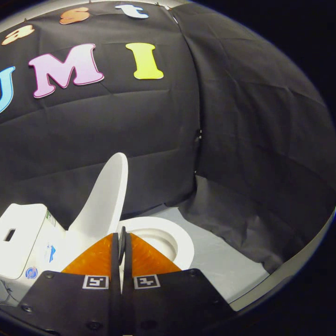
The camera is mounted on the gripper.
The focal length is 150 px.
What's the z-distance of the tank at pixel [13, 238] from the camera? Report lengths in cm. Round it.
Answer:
20 cm
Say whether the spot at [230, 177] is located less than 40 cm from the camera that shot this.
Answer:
no
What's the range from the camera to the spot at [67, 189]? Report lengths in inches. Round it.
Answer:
31 in
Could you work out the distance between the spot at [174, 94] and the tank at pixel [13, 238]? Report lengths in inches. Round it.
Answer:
43 in
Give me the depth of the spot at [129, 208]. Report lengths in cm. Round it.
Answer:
109 cm
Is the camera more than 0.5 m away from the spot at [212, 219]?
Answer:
yes
